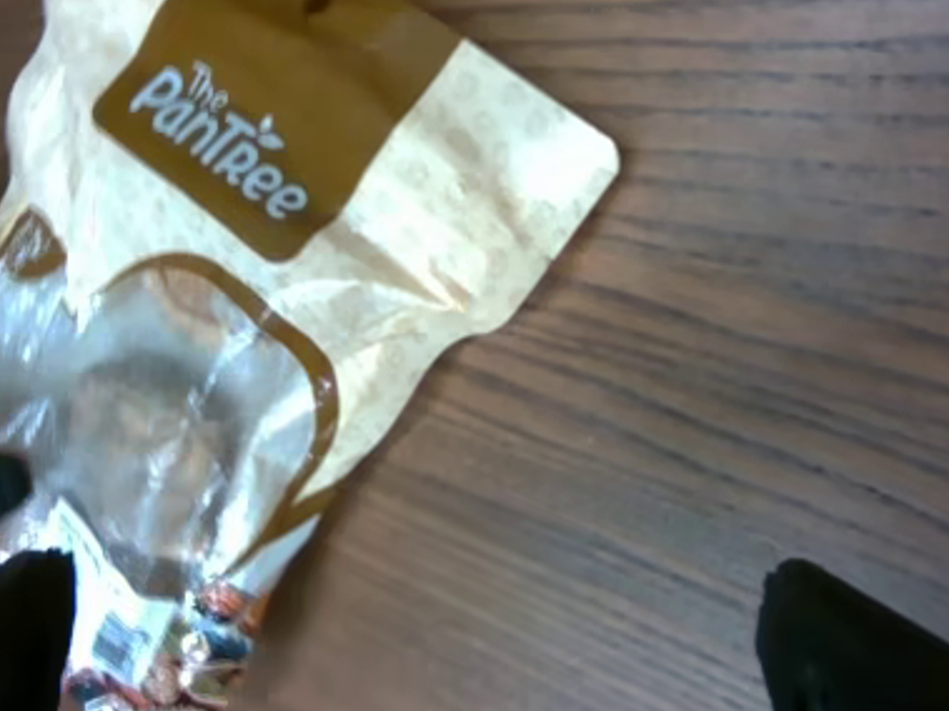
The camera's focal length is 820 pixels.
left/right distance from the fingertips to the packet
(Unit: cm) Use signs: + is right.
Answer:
-2.9
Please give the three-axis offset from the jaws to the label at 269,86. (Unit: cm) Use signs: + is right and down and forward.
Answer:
(-3.8, -3.6, +13.1)
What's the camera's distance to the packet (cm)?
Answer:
19.9
